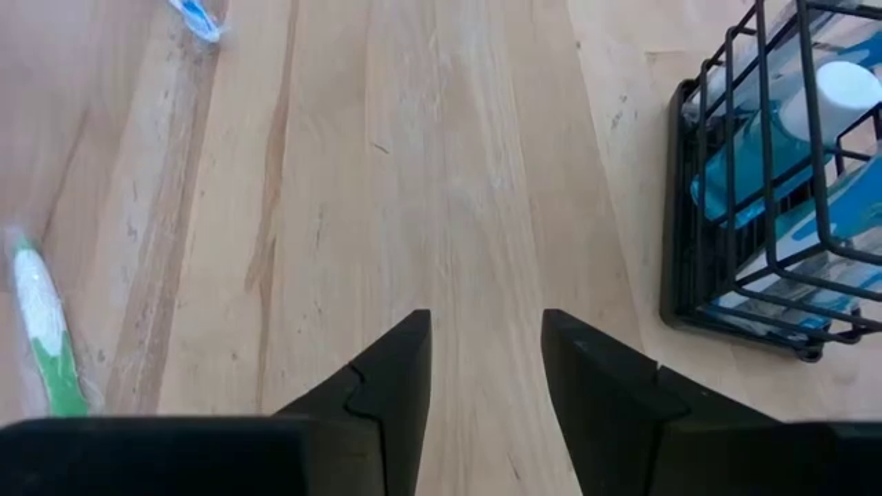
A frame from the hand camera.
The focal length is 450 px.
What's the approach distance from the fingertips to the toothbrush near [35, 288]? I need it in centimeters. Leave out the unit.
9.7
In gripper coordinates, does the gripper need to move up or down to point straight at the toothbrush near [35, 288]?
down
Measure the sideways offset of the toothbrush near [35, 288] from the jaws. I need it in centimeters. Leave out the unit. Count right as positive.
-20.8
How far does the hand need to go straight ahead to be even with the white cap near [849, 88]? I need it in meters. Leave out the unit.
0.073
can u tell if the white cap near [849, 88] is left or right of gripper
right
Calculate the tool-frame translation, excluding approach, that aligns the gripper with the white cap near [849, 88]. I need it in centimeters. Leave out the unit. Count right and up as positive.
[13.6, 5.4]
